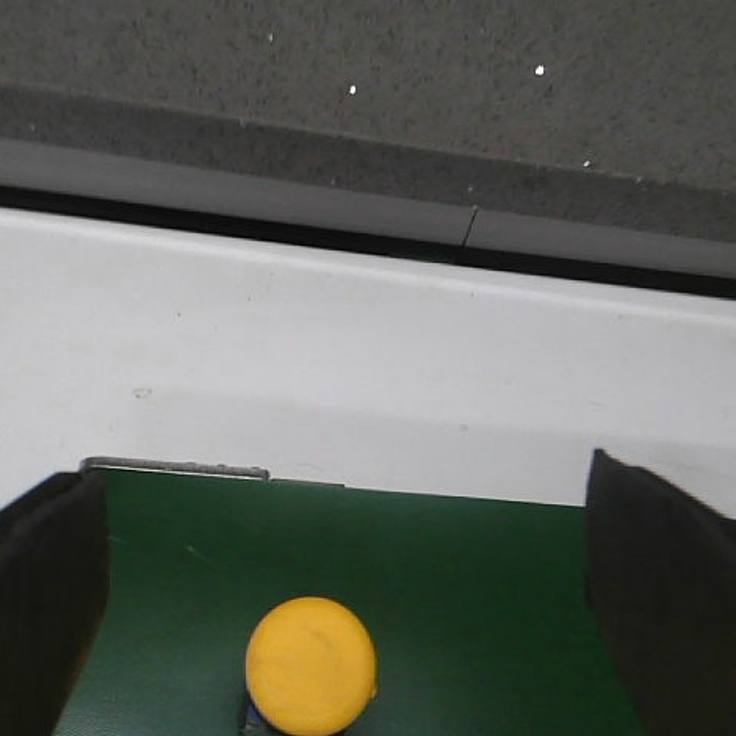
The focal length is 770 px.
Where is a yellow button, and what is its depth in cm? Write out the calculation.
Position in the image: (310, 666)
Edges: (244, 672), (377, 675)
Apparent size = sqrt((377 - 244)^2 + (675 - 672)^2) = 133 px
Real size ≈ 3.9 cm
Distance from the camera = focal length * real size / apparent size = 770 * 3.9 / 133 = 22.6 cm
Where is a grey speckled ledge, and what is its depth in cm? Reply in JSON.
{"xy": [392, 80], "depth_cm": 44.1}
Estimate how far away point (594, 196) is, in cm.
43.7
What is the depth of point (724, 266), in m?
0.493
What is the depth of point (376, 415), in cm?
43.0
